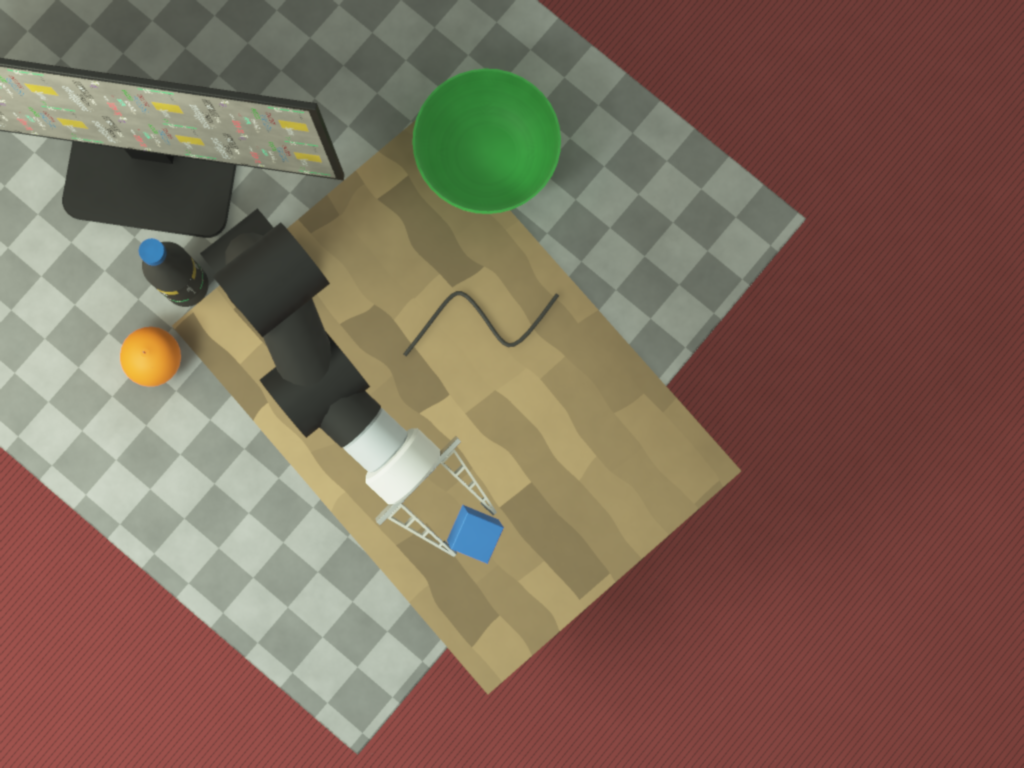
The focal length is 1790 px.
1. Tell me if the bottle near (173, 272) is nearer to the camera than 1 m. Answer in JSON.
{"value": false}
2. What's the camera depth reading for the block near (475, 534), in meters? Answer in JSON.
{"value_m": 1.98}
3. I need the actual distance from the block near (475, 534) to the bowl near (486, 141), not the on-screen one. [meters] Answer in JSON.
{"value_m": 0.63}
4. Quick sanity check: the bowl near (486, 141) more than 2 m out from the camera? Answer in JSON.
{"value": true}
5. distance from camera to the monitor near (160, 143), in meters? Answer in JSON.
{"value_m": 2.22}
